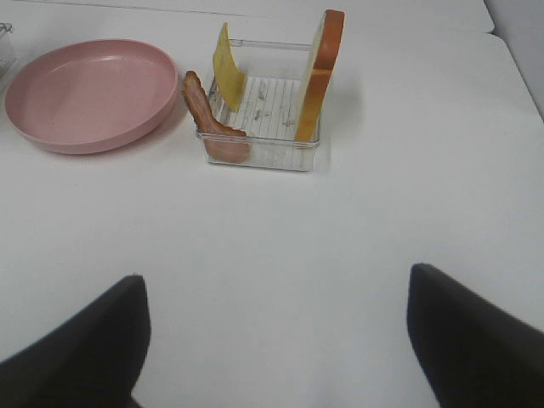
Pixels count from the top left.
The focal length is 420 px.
Q: Poking the bread slice at pixel 327,38 so it drifts away from the bacon strip at pixel 231,152: right or left side, as the camera sees it?
A: left
Q: Sliding the bread slice at pixel 327,38 away from the bacon strip at pixel 231,152? Push it right or left, as the camera sees it?
A: right
